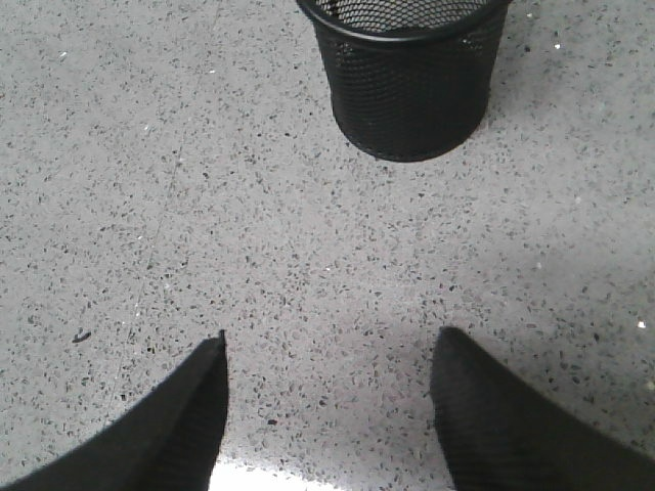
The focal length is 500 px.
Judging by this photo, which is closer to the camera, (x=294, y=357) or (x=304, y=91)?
(x=294, y=357)

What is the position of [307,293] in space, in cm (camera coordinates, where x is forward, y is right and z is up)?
(24.1, -1.2, -2.8)

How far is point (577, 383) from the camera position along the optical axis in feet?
0.69

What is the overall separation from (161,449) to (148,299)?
192 millimetres

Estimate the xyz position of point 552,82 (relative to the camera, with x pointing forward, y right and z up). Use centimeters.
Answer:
(25.7, 11.2, 7.8)

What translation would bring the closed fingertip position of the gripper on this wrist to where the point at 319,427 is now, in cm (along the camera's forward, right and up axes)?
(10.4, -0.6, -5.2)

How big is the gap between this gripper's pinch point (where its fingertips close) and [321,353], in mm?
116

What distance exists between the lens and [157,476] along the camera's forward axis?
70mm

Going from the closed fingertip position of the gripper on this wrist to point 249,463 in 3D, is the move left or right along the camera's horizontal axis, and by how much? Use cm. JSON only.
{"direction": "left", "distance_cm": 3.7}

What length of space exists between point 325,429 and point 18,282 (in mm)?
179

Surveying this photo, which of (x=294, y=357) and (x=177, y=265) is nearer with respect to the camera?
(x=294, y=357)

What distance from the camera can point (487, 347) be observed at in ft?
0.72

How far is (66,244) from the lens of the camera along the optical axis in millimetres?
270

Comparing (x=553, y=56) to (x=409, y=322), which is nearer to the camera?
(x=409, y=322)

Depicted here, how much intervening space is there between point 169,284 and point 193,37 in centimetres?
15.2

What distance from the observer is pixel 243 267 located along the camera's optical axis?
0.822 feet

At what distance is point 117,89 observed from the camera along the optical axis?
0.30 metres

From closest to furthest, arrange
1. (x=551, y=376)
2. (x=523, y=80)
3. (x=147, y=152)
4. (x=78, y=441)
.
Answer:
(x=551, y=376) < (x=78, y=441) < (x=523, y=80) < (x=147, y=152)

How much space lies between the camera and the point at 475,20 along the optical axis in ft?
0.54

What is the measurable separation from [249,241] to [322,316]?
0.179ft

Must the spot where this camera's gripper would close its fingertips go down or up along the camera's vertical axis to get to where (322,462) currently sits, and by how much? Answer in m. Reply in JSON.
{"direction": "down", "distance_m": 0.066}

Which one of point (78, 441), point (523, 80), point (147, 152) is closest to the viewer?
point (78, 441)

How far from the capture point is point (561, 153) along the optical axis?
244 millimetres

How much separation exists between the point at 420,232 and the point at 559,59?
11.8cm

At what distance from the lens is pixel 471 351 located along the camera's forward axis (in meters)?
0.10

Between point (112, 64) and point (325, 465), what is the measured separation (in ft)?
0.84

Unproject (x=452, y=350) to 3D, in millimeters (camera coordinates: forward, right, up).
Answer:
(100, 24, -23)
